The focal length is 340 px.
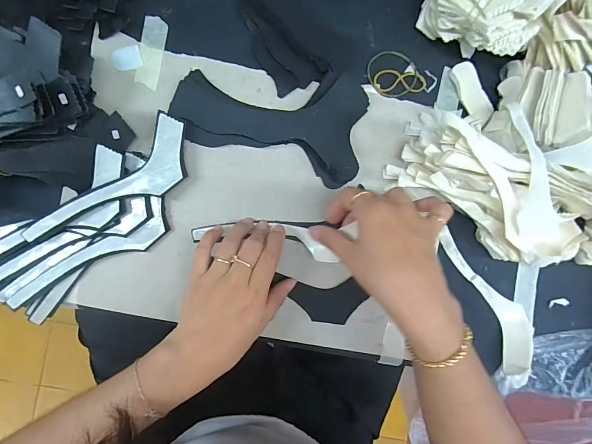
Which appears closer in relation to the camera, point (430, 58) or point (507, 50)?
point (507, 50)

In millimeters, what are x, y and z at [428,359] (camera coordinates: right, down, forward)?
(95, 100, 258)

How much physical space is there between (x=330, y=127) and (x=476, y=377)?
24.4cm

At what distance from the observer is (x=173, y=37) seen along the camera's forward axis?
0.335 metres

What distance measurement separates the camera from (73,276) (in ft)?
1.033

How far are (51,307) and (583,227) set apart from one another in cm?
55.2

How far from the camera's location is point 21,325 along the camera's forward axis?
0.966m

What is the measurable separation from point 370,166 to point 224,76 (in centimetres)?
17.9

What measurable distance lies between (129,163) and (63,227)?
0.292 feet

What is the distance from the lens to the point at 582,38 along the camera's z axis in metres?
0.347

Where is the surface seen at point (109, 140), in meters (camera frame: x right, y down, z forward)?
(-0.177, -0.077, 0.304)

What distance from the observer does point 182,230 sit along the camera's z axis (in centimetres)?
33.5

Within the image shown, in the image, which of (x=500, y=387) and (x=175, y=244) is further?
(x=500, y=387)

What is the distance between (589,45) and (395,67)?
0.561 feet

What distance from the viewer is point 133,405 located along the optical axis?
26.2 cm

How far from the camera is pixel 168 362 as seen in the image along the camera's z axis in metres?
0.276

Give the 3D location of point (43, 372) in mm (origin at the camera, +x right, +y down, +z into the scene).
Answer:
(-776, 464, 964)

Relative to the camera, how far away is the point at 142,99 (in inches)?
12.96

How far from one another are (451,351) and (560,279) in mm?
224

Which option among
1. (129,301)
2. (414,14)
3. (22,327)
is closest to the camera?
(129,301)

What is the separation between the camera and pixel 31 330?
38.39 inches

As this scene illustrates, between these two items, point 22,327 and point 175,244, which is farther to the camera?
point 22,327

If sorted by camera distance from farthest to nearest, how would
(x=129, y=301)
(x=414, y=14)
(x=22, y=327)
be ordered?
1. (x=22, y=327)
2. (x=414, y=14)
3. (x=129, y=301)
